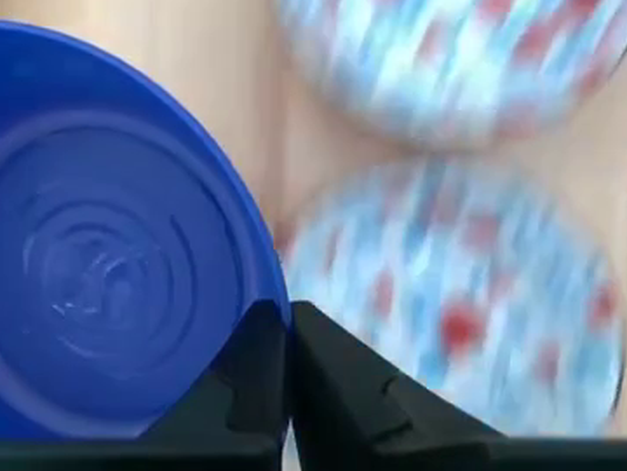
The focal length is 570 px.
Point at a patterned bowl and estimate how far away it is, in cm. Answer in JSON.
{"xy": [438, 255], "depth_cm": 23.4}
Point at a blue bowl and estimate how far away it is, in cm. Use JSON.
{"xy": [16, 260], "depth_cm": 14.1}
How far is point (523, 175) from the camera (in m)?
0.229
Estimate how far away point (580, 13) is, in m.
0.196
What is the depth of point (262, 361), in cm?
7.8
